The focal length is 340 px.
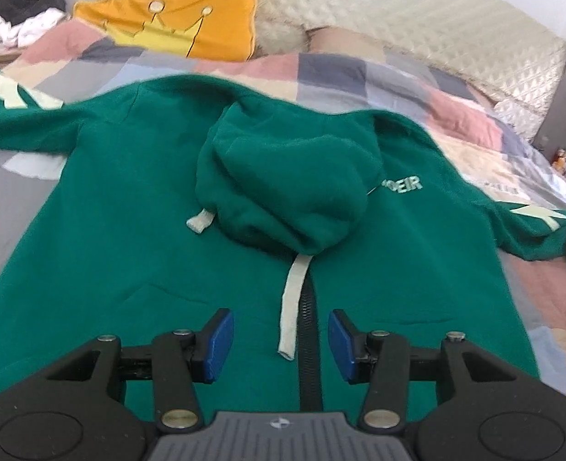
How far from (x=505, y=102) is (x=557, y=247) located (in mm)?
859

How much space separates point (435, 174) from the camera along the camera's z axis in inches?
19.47

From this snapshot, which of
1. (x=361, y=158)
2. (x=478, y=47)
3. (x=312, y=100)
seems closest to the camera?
(x=361, y=158)

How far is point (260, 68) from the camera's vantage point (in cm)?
75.9

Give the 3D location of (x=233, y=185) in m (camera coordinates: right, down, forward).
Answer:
(-0.047, -0.043, 0.325)

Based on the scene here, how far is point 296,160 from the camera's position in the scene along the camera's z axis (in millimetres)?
304

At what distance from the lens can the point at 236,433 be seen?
0.182ft

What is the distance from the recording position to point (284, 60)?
0.785 metres

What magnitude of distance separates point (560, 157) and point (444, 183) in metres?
1.170

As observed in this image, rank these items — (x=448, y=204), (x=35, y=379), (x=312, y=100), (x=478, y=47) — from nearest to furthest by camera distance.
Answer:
(x=35, y=379) < (x=448, y=204) < (x=312, y=100) < (x=478, y=47)

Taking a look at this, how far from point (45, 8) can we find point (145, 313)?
1.342 m

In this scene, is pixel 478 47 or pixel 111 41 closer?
pixel 111 41

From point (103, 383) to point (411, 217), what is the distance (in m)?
0.363

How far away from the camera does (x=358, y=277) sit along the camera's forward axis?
0.939 feet

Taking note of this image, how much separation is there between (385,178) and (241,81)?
1.347 feet

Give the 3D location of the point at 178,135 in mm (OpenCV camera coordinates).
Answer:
(-138, -126, 431)

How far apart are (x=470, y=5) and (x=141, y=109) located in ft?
3.737

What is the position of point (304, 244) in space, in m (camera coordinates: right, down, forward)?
(0.018, 0.012, 0.288)

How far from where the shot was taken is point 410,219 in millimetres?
370

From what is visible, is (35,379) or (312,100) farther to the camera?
(312,100)

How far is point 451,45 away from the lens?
964 millimetres

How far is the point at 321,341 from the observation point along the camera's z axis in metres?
0.234
